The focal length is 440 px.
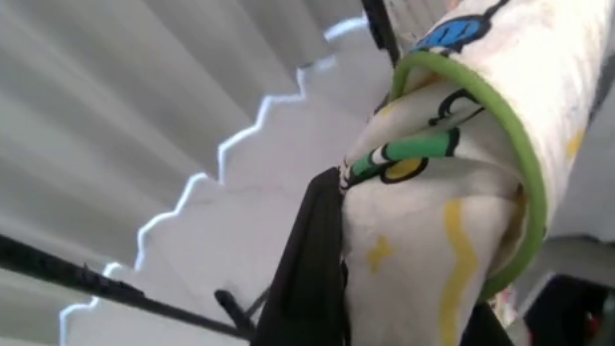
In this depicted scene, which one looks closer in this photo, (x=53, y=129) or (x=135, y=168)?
(x=53, y=129)

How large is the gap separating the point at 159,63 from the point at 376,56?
0.733 metres

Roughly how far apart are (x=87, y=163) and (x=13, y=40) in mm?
374

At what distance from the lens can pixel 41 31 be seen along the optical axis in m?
1.047

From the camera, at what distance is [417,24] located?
1051 millimetres

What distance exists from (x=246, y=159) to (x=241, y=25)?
1.446 ft

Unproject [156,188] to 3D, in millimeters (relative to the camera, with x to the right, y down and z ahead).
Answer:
(-502, 54, 1469)

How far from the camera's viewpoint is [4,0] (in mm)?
978

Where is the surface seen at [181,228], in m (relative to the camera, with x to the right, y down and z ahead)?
(-0.432, 0.194, 1.508)

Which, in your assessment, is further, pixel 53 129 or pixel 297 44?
pixel 297 44

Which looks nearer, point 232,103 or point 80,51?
point 80,51

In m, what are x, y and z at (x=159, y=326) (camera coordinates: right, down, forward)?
(-0.461, 0.482, 1.341)

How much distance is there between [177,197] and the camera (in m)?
1.546

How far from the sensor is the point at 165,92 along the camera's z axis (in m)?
1.333

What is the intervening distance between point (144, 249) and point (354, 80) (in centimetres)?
94.8

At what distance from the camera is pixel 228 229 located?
1.427 m

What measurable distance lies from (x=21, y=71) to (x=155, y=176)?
49.5 cm

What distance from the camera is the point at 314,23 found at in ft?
4.992

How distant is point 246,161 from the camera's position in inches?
60.55

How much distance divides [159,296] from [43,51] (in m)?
0.782

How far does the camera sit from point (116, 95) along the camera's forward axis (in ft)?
4.007
